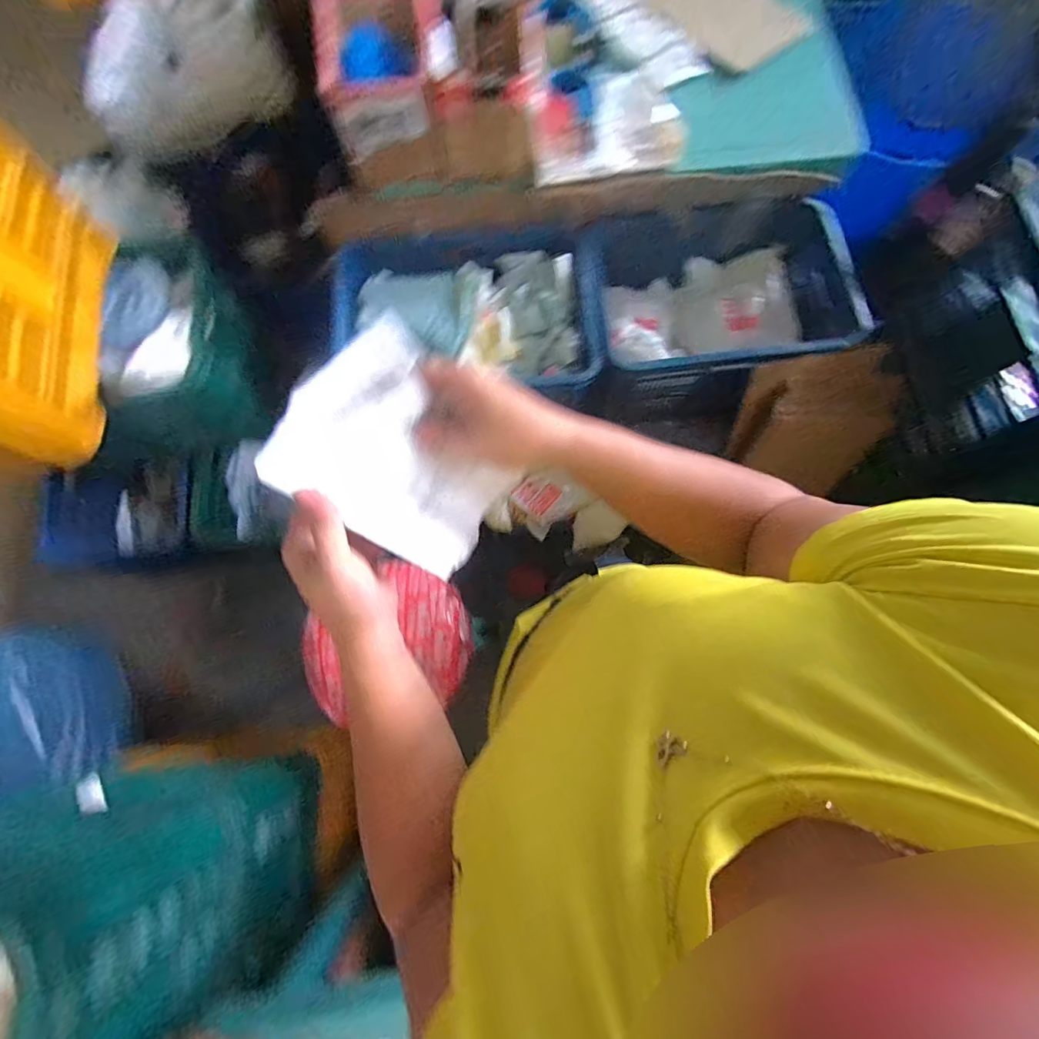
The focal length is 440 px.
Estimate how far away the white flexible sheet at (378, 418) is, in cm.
33.3
